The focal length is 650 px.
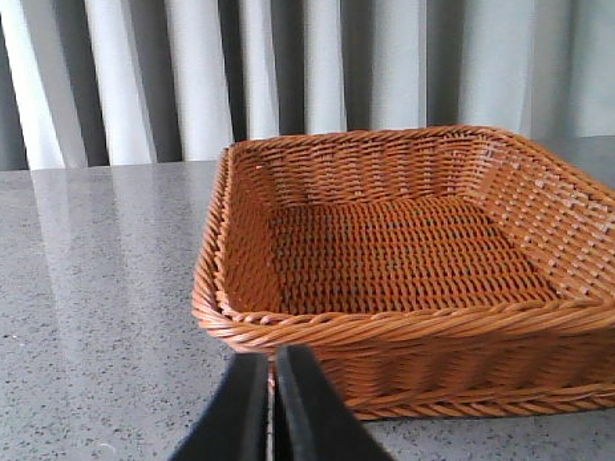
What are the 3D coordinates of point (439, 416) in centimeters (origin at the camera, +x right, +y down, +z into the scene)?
(6.1, 8.6, 30.6)

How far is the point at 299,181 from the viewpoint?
55.8cm

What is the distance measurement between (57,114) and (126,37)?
119 millimetres

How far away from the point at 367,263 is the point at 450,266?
0.06 m

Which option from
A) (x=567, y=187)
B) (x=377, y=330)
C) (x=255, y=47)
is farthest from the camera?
(x=255, y=47)

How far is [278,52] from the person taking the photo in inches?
29.50

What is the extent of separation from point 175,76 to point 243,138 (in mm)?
107

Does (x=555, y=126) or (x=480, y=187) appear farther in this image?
(x=555, y=126)

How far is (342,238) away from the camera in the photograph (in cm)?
48.8

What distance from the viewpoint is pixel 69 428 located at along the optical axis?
0.31 metres

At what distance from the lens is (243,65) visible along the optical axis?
0.75 metres

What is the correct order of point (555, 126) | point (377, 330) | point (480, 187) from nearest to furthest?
point (377, 330), point (480, 187), point (555, 126)

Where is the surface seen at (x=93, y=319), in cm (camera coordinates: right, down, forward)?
(-13.5, 5.6, 40.9)

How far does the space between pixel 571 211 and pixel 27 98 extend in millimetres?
588

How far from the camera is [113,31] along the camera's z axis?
0.71 meters

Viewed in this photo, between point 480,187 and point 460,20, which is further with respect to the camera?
point 460,20

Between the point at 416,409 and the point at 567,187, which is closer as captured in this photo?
the point at 416,409

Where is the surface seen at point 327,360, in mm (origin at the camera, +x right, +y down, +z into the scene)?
(8, 54, 269)

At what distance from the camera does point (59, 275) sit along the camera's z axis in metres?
0.47

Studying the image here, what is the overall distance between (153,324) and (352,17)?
1.582 feet

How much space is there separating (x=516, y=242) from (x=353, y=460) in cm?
40.9

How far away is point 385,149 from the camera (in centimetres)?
55.9

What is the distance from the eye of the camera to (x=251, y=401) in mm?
92
